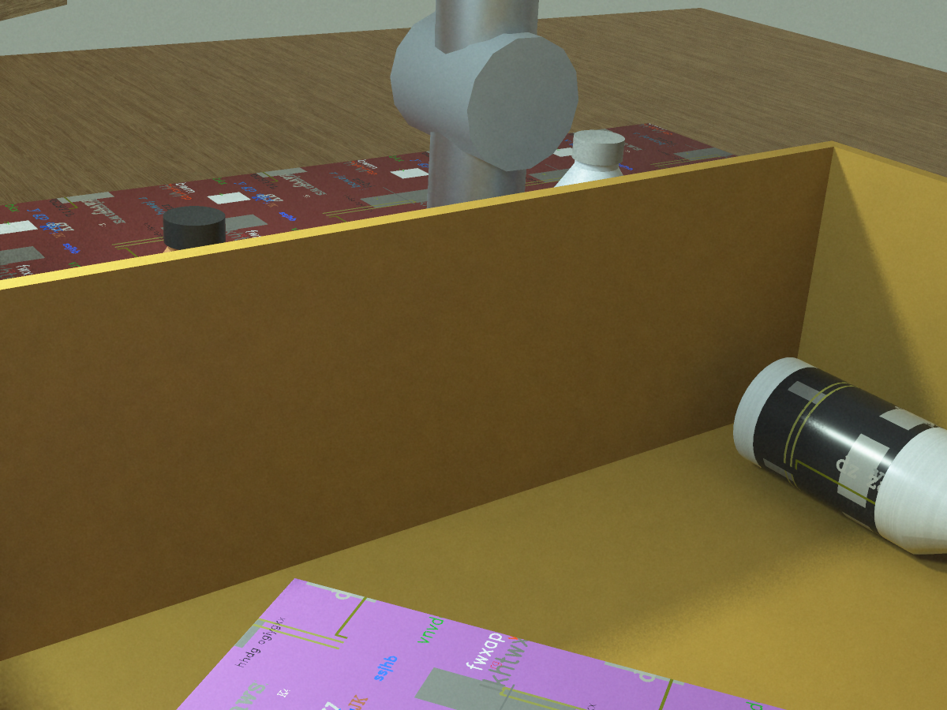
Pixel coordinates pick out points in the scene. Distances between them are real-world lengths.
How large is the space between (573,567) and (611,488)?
3.33 inches

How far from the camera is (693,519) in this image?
28.30 inches

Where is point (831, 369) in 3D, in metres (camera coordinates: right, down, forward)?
(0.216, 0.009, 0.821)

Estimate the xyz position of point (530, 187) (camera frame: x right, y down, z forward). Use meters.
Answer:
(0.053, -0.155, 1.254)

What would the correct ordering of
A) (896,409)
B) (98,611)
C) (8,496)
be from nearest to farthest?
(8,496), (98,611), (896,409)

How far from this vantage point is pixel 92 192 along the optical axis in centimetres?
350.8

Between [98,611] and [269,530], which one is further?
[269,530]

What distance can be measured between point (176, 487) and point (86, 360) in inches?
3.09

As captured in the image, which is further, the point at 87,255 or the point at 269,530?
the point at 87,255

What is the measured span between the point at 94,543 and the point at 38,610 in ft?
0.120

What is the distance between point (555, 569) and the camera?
2.189 feet

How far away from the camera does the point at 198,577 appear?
624 millimetres

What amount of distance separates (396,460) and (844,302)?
30.0 cm

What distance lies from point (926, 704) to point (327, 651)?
26.7 cm

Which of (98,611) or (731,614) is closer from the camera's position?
(98,611)

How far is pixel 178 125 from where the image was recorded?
413.7cm

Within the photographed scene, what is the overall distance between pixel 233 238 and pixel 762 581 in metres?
0.567

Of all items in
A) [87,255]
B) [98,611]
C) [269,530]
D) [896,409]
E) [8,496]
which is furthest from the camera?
[87,255]

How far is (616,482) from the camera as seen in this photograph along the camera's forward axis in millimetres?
750

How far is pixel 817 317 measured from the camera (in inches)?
32.34

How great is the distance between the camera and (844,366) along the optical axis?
0.812m

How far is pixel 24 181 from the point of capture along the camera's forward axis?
11.651ft

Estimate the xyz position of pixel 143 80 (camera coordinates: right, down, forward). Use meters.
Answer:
(-1.127, -0.938, 4.637)
